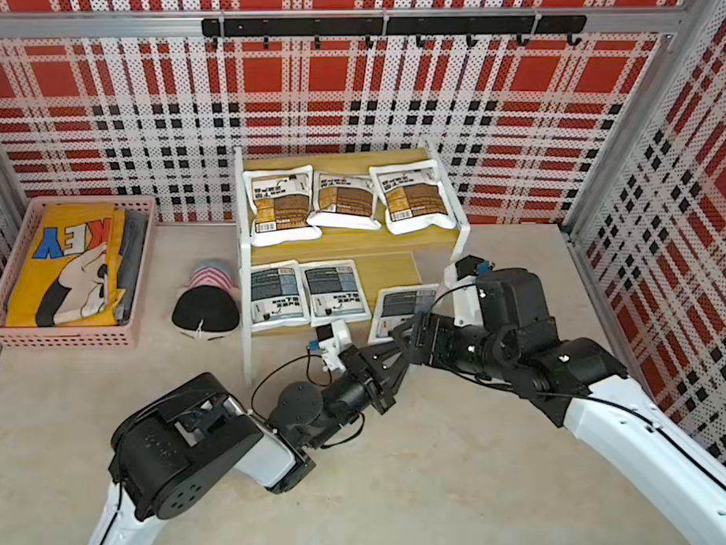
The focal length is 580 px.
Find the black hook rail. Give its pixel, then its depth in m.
(416, 27), 0.928 m
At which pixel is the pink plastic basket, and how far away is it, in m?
(72, 275), 1.063 m
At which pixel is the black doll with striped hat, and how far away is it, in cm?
(207, 310), 99.9 cm
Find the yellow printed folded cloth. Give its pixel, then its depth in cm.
(69, 274), 106.3 cm
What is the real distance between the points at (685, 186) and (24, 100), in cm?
114.3
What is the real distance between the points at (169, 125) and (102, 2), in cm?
24.9
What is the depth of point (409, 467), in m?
0.905
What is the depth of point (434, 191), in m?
0.786
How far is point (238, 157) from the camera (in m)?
0.834
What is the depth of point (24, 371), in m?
1.026
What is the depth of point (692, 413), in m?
0.937
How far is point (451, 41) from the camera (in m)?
0.972
